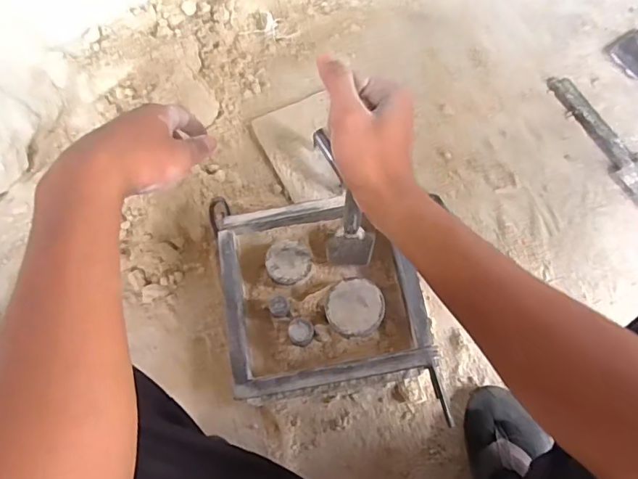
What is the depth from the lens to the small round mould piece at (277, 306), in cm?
61.7
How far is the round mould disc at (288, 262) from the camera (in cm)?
63.9
